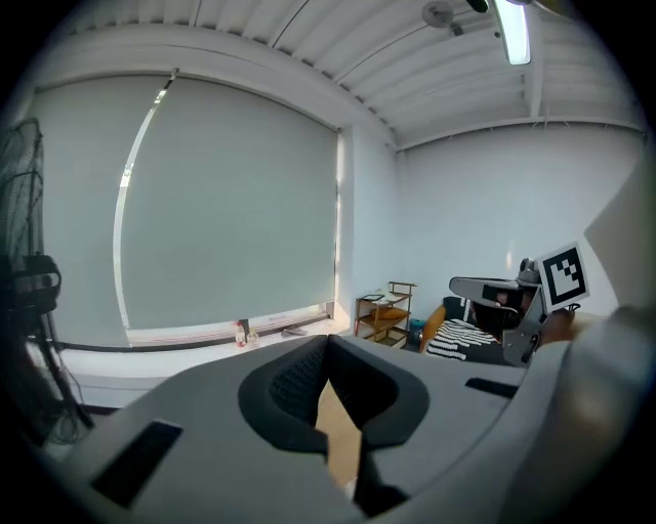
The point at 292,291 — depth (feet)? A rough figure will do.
approx. 5 ft

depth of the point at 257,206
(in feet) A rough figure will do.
approx. 4 ft

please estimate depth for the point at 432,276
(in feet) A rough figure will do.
approx. 6 ft

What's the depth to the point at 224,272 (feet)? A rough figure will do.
approx. 3 ft

